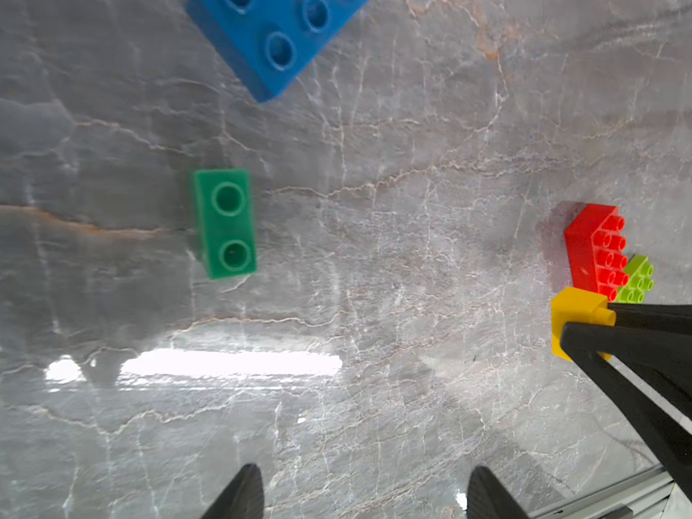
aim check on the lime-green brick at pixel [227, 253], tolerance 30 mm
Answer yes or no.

No

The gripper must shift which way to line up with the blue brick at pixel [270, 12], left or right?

Left

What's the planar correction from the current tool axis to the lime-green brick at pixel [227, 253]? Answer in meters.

Left 0.04 m, up 0.04 m

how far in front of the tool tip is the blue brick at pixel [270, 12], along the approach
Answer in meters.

0.06 m

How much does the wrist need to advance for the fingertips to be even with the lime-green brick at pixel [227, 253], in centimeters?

4 cm

